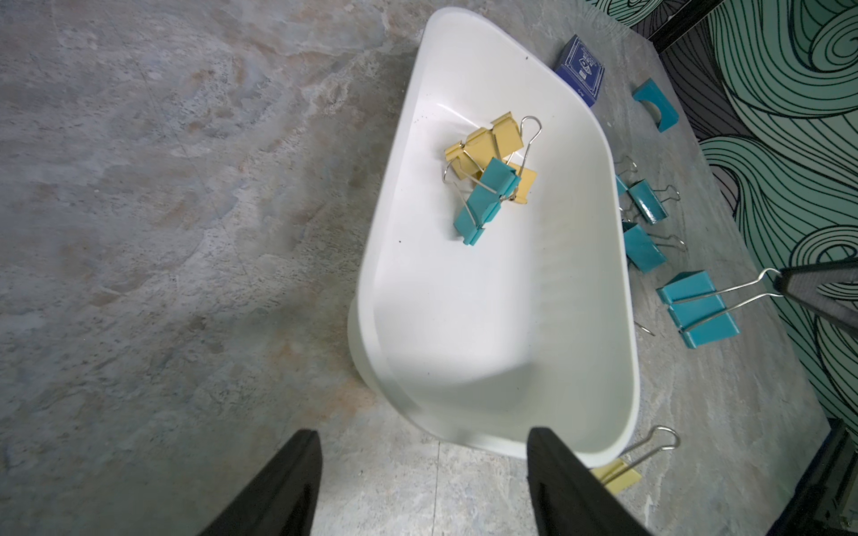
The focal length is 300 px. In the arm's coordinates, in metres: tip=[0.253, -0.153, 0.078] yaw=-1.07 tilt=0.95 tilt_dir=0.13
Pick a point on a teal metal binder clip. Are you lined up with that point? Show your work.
Teal metal binder clip: at (645, 253)
Spot straight below the gripper: (362, 429)
Error right in the image: about 0.298 m
Error up in the image: about 0.150 m
Image right, in the arm's axes = (cos(yaw), sin(yaw)) = (cos(-1.07), sin(-1.07)) = (0.480, -0.877)
Image up, in the arm's axes = (-sin(yaw), cos(yaw)) = (0.877, 0.480)
Move = error right * image right + error up * image up = 0.298 * (0.480, -0.877) + 0.150 * (0.877, 0.480) = (0.275, -0.189) m
Target = tip + move = (0.253, -0.153) + (0.275, -0.189) = (0.528, -0.342) m
Distance to move = sqrt(0.275^2 + (-0.189)^2) = 0.334 m
Lined up (within 0.02 m)? 0.334 >= 0.02, so no
